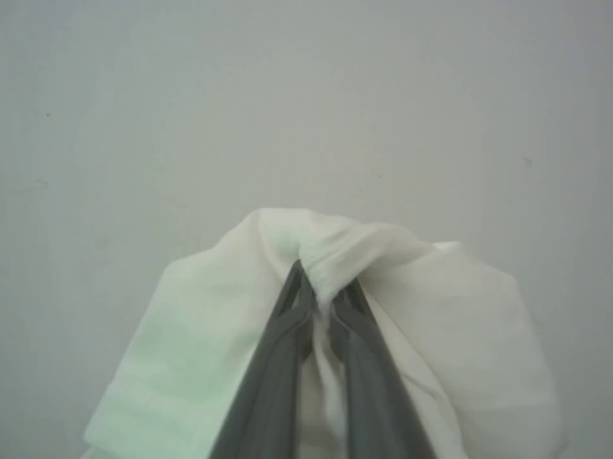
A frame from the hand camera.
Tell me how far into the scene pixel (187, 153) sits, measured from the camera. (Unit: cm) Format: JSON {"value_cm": 36.5}
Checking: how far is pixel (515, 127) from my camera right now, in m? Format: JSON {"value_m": 0.375}
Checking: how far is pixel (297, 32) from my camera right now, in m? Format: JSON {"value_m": 0.409}
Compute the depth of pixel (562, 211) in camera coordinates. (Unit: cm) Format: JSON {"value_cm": 37.5}
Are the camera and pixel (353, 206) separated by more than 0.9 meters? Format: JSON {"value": false}
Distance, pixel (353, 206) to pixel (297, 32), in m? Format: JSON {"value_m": 0.246}
